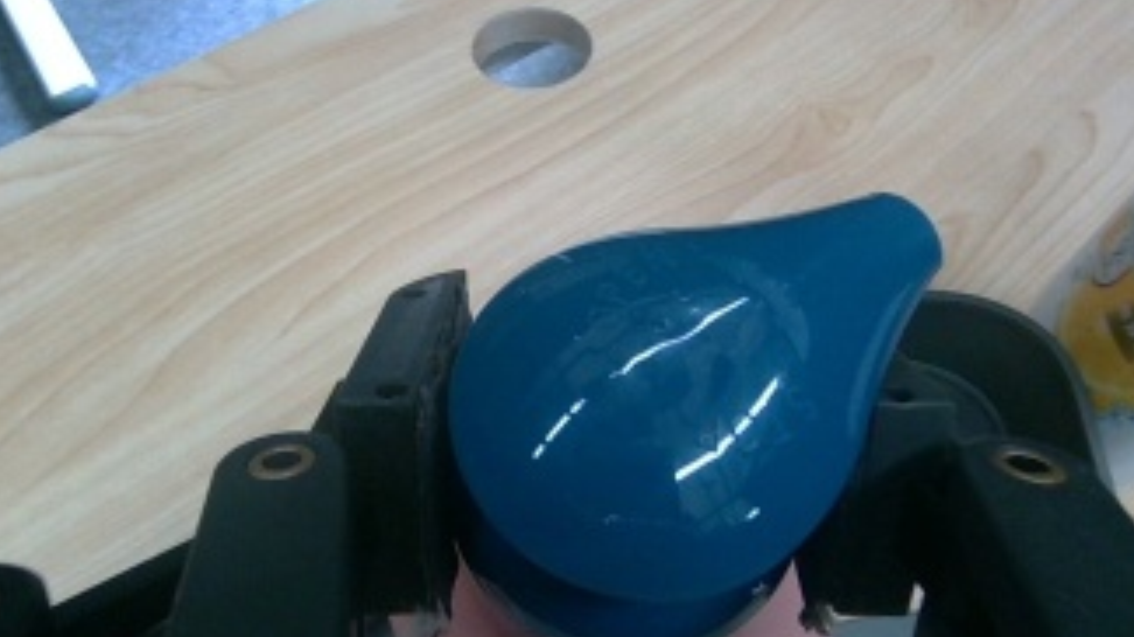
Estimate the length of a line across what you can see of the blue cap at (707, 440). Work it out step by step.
Actual size ≈ 4.3 cm
Edge pixels: (675, 234), (736, 621)
Size in pixels = √((736 − 675)² + (621 − 234)²) = 392 px
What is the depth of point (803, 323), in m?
0.082
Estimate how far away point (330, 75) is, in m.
0.310
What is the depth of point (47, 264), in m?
0.264
